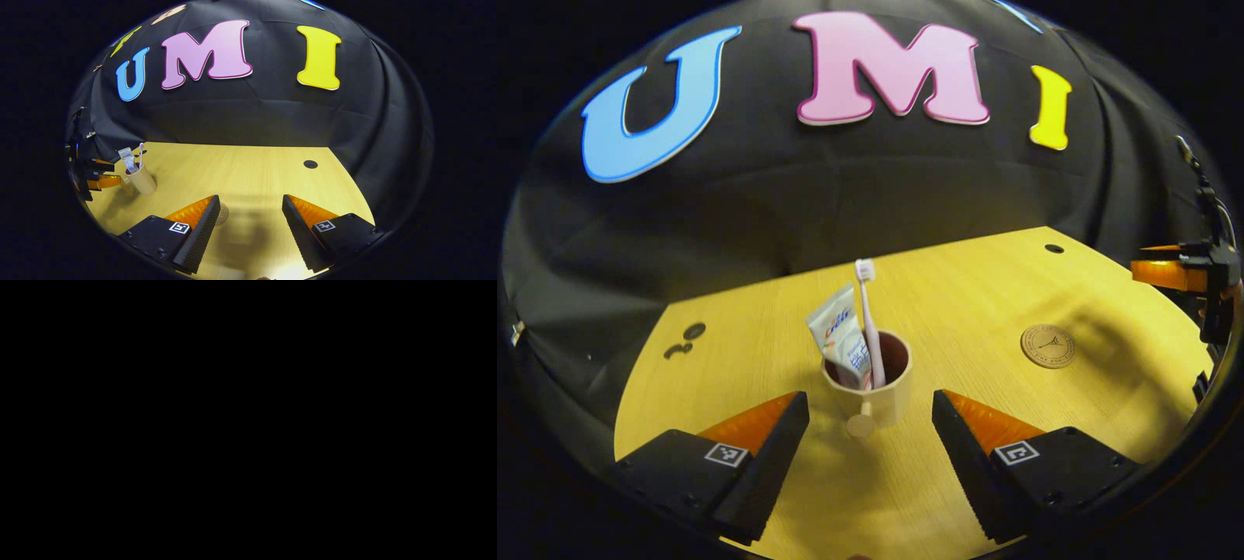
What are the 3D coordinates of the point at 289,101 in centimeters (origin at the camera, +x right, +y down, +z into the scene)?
(14.7, -17.4, 41.5)

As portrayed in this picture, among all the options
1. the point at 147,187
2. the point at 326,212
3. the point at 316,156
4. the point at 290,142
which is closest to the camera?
the point at 326,212

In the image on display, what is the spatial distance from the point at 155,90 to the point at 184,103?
0.578ft

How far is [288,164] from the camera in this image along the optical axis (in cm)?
43.3

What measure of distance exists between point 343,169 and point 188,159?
62.7cm

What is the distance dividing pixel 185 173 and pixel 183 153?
167mm

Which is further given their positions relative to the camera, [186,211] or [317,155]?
[317,155]

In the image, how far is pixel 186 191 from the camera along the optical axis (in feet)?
1.04

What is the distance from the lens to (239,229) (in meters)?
0.21

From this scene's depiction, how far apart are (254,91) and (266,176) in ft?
1.08

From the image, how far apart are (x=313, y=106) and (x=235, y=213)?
1.548 ft

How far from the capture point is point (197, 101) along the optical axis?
432 mm

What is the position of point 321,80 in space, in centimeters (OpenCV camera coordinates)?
(25.5, -25.2, 33.4)

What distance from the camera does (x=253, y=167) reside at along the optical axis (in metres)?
0.43

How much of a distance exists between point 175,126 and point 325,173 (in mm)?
675

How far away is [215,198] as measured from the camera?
0.14 meters

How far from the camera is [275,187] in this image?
0.34 m

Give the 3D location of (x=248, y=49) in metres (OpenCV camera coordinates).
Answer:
(-0.003, -0.356, 0.303)

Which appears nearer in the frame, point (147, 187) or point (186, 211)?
point (186, 211)

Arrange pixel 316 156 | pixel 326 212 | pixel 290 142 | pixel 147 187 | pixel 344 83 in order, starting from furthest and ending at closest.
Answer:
pixel 290 142 > pixel 316 156 > pixel 344 83 > pixel 147 187 > pixel 326 212

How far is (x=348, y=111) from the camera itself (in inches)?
14.93

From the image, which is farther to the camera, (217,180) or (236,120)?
(236,120)

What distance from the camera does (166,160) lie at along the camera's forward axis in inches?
18.64
